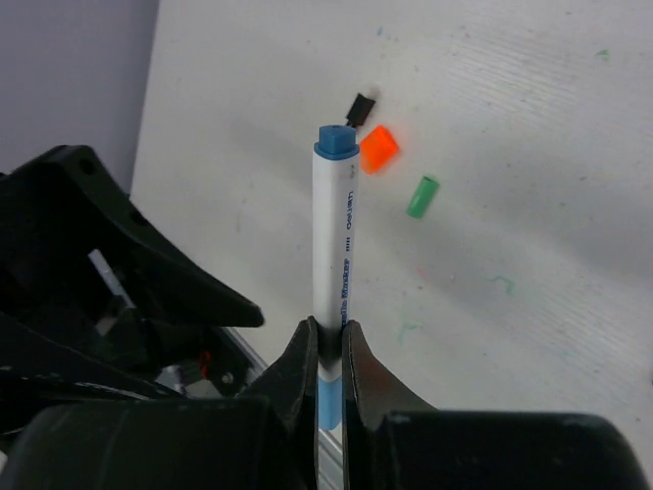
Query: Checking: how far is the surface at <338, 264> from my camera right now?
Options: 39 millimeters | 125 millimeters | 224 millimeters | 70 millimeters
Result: 125 millimeters
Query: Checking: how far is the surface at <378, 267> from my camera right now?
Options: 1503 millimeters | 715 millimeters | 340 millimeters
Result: 340 millimeters
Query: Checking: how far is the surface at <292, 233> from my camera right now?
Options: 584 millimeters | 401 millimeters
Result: 401 millimeters
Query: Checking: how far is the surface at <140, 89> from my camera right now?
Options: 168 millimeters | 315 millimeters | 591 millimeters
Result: 591 millimeters
